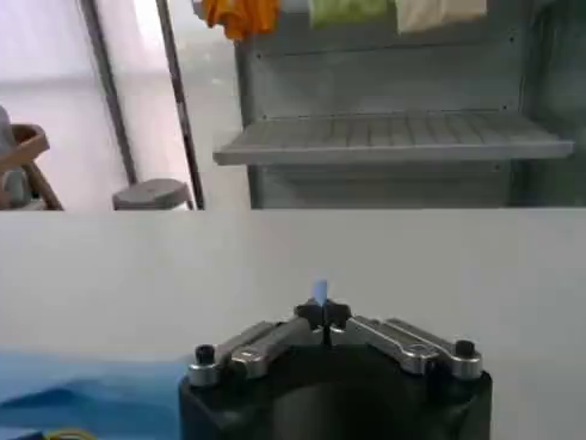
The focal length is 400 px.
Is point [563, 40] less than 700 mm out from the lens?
no
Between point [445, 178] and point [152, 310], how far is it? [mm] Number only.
1187
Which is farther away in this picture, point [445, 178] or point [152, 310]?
point [445, 178]
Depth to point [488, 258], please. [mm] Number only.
378
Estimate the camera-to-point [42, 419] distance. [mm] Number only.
260
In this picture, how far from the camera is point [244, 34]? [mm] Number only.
959
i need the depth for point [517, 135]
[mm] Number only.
993
